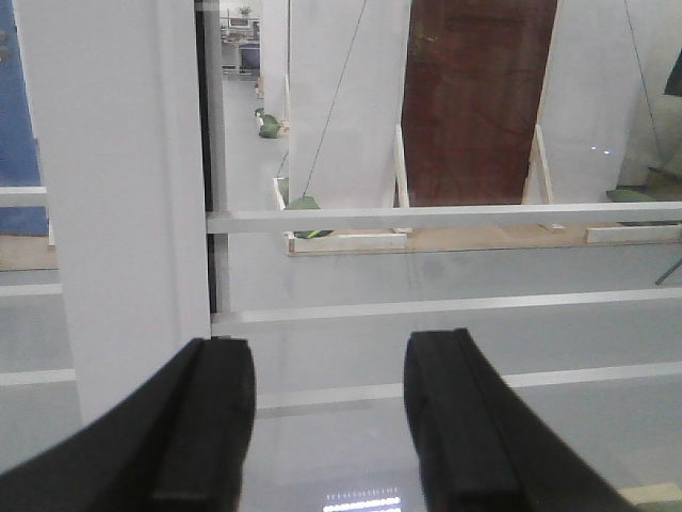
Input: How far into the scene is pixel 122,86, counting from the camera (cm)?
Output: Approx. 26.6 cm.
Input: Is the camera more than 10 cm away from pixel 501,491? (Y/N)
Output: N.
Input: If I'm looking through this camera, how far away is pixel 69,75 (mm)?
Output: Approx. 260 mm.
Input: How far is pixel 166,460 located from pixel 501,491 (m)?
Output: Approx. 0.049 m.
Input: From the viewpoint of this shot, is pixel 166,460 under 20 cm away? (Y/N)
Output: Y.
